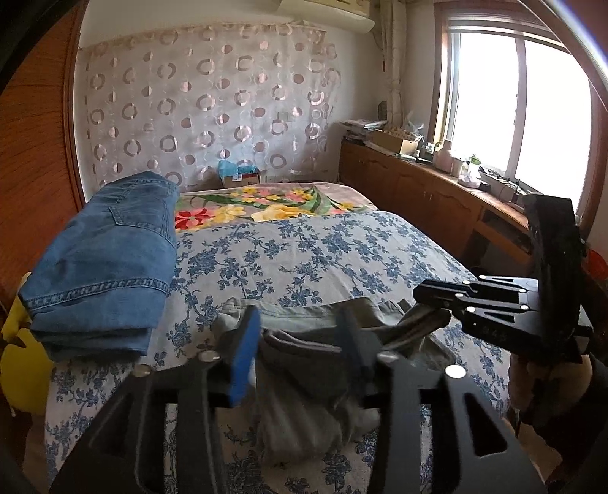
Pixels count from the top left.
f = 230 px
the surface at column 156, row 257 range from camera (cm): 22.0
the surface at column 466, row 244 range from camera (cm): 113.3
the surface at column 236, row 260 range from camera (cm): 33.7
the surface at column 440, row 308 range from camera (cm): 16.4
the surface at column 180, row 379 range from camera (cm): 6.1
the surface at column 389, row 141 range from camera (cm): 155.6
